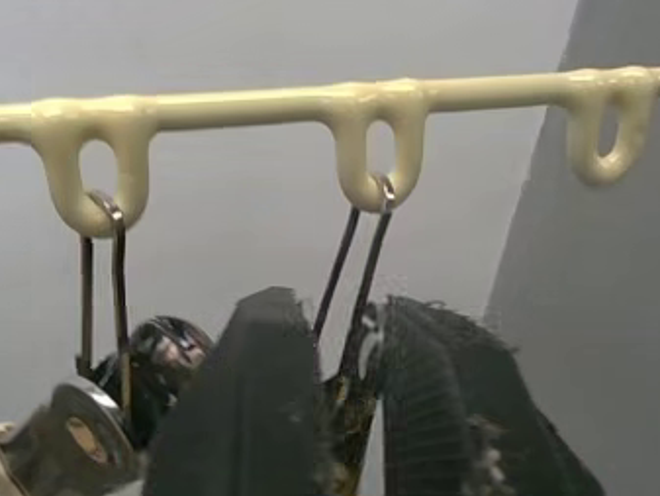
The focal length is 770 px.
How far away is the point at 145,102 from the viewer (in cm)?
12.4

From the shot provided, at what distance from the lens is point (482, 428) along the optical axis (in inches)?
2.81

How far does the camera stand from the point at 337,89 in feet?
0.448

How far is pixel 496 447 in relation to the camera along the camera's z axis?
0.070 m

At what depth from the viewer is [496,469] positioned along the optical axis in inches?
2.66

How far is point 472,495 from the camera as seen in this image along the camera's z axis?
0.219 feet

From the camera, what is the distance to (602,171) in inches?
6.82

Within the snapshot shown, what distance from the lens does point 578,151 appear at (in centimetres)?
17.2

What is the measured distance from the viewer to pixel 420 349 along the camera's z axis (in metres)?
0.085
